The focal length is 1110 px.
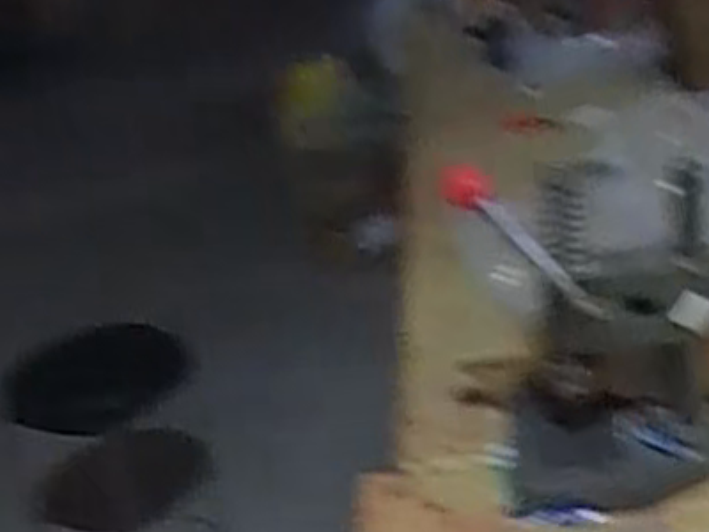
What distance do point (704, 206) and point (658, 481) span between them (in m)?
0.270

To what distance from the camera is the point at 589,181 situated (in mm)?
1060

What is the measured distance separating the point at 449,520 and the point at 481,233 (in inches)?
10.92

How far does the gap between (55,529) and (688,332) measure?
202.9cm

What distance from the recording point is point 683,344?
1.047 metres

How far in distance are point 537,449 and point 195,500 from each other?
67.25 inches

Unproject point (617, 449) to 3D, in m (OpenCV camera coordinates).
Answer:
(0.257, 0.179, 1.074)

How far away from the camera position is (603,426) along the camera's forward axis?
1092 millimetres

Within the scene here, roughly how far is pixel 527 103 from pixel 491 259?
5.593 ft

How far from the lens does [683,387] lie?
108.2cm

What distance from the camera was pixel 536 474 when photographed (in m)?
1.097

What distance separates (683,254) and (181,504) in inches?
74.72

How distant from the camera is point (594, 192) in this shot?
107.1 cm

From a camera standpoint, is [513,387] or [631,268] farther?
[513,387]

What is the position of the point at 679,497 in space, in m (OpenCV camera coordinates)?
(0.312, 0.222, 1.050)

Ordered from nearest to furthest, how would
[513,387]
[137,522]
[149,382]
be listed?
1. [513,387]
2. [149,382]
3. [137,522]

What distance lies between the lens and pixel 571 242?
3.606ft

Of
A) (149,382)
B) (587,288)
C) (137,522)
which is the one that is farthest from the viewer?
(137,522)

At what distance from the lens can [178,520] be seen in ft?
8.662

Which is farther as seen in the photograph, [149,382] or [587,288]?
[149,382]

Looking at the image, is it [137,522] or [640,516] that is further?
[137,522]

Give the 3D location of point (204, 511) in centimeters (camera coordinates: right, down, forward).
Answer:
(-34.7, 57.3, 265.3)

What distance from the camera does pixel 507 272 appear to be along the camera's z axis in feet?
3.677
